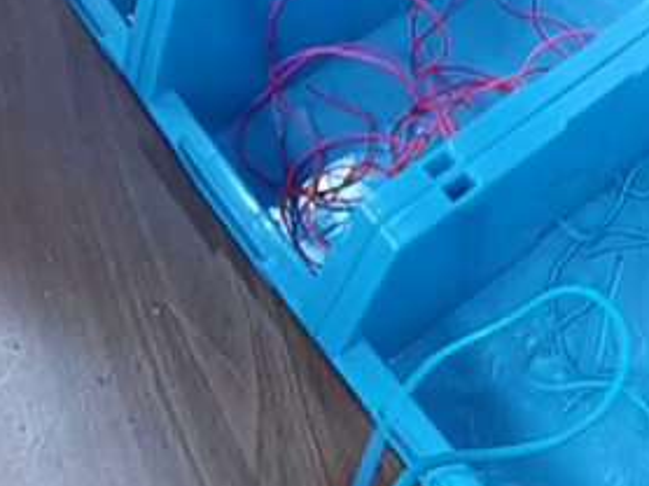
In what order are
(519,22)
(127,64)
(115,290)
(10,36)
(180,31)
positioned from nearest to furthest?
1. (180,31)
2. (127,64)
3. (115,290)
4. (519,22)
5. (10,36)

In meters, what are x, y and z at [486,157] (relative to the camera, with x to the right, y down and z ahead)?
(0.056, -0.029, 0.270)

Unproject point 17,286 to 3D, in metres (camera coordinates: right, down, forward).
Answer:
(-0.162, 0.023, 0.398)

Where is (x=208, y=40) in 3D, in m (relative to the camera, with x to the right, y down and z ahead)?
(-0.054, -0.093, 0.358)

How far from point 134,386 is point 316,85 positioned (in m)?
0.183

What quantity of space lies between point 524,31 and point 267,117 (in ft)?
0.491

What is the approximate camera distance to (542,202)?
32.1cm

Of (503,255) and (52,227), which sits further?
(52,227)

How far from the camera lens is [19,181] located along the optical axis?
42.5cm

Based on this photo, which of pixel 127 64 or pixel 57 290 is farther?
pixel 57 290

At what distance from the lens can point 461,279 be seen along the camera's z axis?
1.088ft

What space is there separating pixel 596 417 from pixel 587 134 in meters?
0.126

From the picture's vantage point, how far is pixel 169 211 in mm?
405

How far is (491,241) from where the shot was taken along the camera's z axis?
0.319 m

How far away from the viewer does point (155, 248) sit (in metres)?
0.397

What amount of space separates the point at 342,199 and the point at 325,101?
6.0cm

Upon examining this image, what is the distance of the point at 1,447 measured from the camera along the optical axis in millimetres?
365

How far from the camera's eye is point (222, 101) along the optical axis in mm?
398

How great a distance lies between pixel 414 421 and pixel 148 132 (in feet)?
0.741

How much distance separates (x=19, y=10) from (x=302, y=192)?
24.2 cm

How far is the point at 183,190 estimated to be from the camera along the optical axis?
1.340ft

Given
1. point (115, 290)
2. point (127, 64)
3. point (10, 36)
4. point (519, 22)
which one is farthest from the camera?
point (10, 36)

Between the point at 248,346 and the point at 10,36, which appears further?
the point at 10,36
